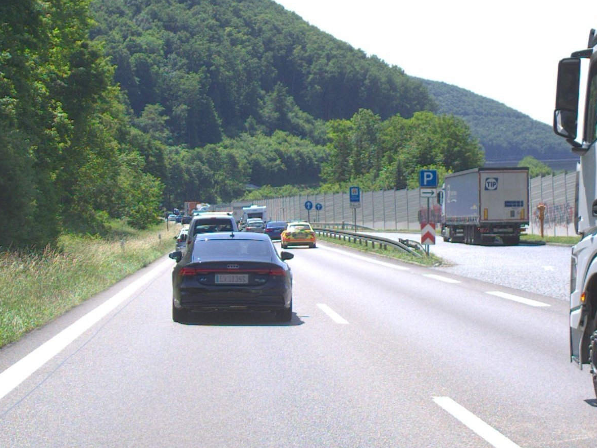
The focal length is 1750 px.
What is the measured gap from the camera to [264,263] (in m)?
26.0

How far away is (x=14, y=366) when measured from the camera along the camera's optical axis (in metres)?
18.7

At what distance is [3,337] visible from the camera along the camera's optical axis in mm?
20852

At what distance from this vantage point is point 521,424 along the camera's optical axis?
13606 mm

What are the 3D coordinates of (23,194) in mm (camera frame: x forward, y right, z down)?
(47409, -7512, -791)

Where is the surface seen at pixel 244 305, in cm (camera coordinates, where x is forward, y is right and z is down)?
(2604, -81, 122)

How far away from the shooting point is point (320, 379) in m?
17.2

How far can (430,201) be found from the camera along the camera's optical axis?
62279mm

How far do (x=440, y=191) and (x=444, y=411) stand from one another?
47.8 metres

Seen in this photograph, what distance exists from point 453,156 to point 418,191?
1.71 m

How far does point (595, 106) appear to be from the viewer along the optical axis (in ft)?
48.6

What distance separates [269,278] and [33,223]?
28110mm

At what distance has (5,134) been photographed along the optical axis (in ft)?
154

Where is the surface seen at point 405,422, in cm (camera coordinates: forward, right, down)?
(1364, 83, 154)

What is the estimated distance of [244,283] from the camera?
2602 cm
